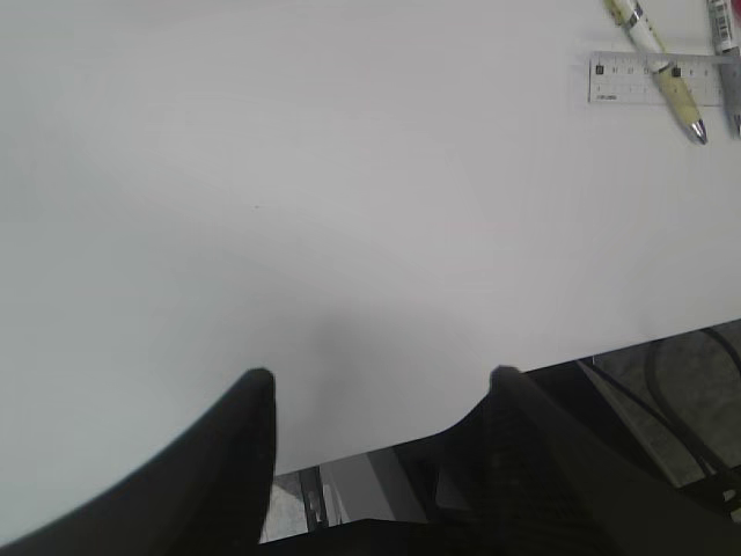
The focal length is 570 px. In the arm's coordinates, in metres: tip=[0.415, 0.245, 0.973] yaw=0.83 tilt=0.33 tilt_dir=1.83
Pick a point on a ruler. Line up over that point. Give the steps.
Ruler: at (621, 80)
Going straight down, the gripper lands at: (311, 280)
Gap right in the picture ≈ 0.189 m
Gap up in the picture ≈ 0.119 m
Picture right, in the arm's axes = (cos(yaw), sin(yaw)) = (cos(0.83), sin(0.83)) = (0.675, 0.738)
Picture up, in the arm's axes = (-sin(yaw), cos(yaw)) = (-0.738, 0.675)
Move = gap right × picture right + gap up × picture up = 0.189 × (0.675, 0.738) + 0.119 × (-0.738, 0.675) = (0.040, 0.220) m
New position = tip + move = (0.415, 0.245) + (0.040, 0.220) = (0.455, 0.465) m
Length of the move = √(0.040² + 0.220²) = 0.224 m
Lined up before the move (within 0.02 m)? 0.224 ≥ 0.02, so no
